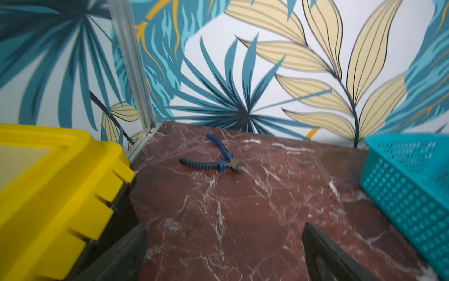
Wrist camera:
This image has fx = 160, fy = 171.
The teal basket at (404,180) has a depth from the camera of 26 cm.
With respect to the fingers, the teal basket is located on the right.
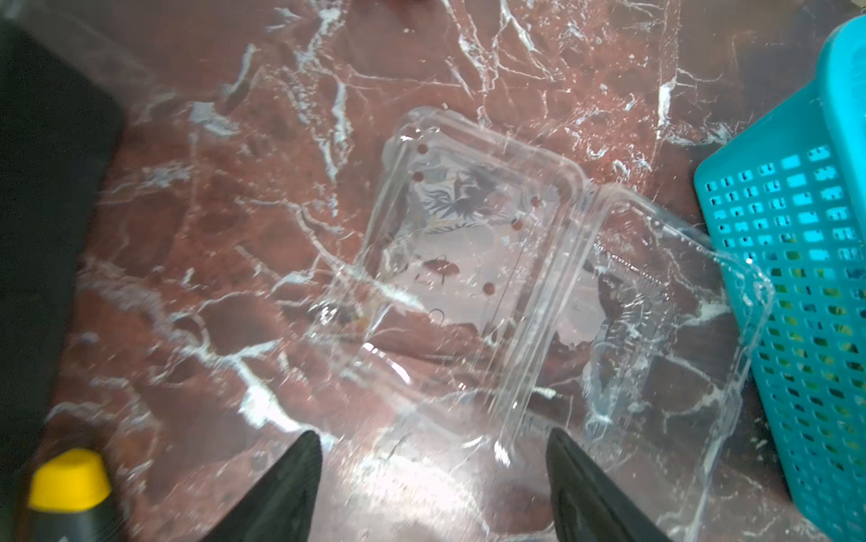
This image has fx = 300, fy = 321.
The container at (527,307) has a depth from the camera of 23 cm.
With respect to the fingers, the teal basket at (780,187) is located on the right.
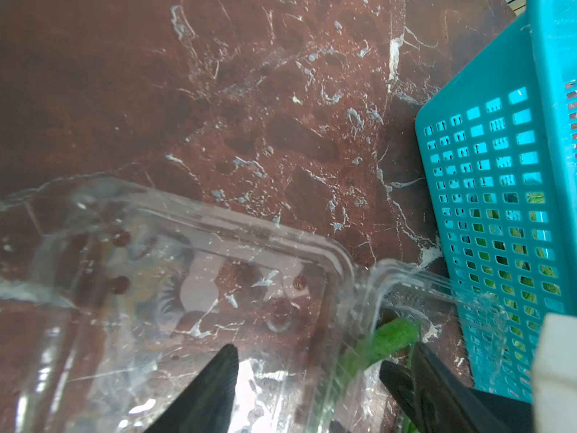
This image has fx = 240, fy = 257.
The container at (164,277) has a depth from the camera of 13 cm.
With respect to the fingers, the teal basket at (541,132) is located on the right.
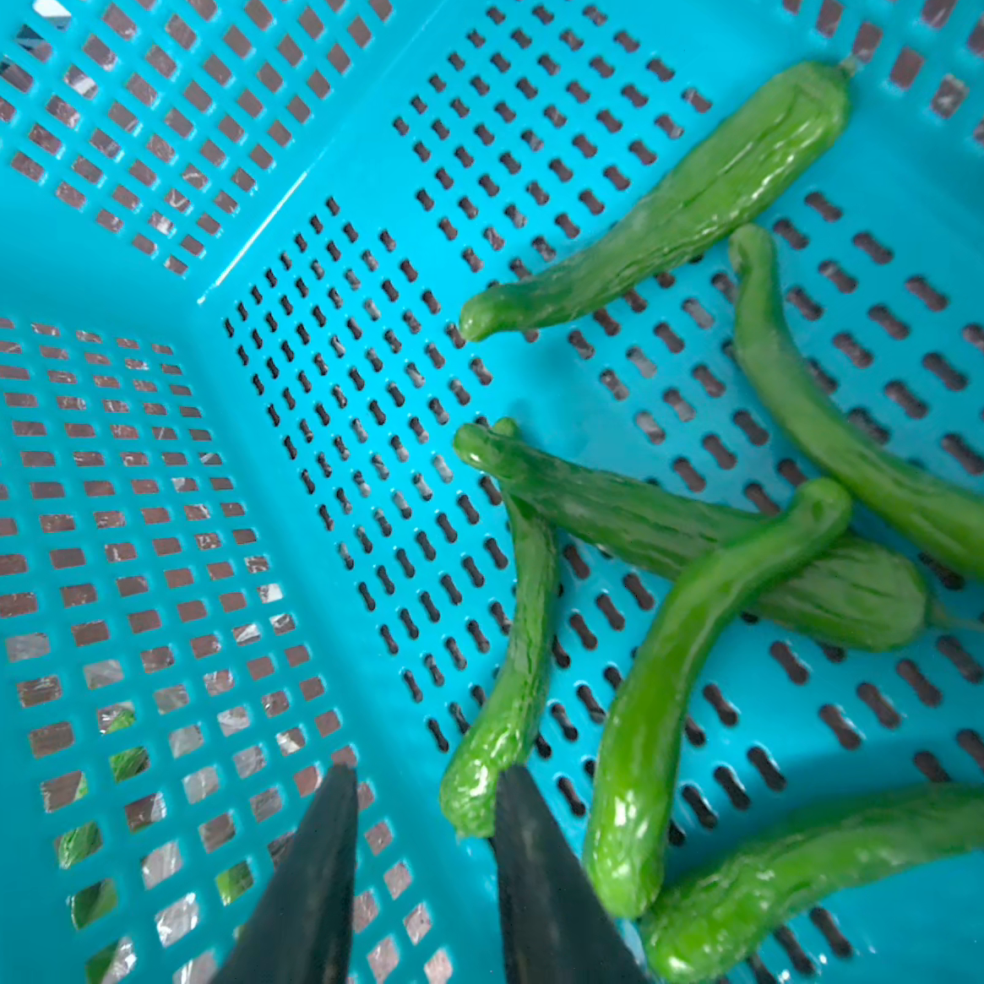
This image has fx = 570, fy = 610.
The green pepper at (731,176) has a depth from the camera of 14 cm.
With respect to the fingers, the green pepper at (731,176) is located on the right.
